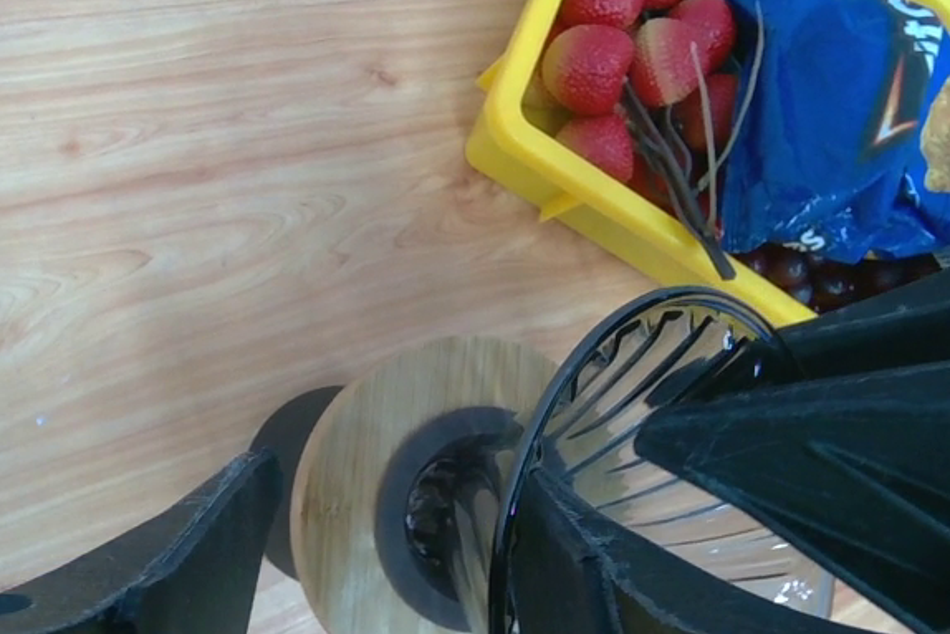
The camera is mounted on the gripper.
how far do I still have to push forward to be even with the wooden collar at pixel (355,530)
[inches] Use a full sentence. For the fingertips to be even with the wooden collar at pixel (355,530), the arm must advance 0.2 inches.
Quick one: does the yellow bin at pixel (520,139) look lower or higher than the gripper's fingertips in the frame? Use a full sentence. In the frame, the yellow bin at pixel (520,139) appears higher than the gripper's fingertips.
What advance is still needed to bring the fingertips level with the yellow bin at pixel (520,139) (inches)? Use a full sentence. The along-axis distance from the fingertips to the yellow bin at pixel (520,139) works out to 7.6 inches.
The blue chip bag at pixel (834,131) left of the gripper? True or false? false
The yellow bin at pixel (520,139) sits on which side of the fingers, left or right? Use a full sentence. With the gripper as reference, the yellow bin at pixel (520,139) sits to the right.
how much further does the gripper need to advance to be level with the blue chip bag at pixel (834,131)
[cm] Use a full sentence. Counting only the direction the gripper points, the blue chip bag at pixel (834,131) is ahead of the jaw tips by 20.6 centimeters.
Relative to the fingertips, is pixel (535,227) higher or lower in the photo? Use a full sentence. Pixel (535,227) is higher in the photo.
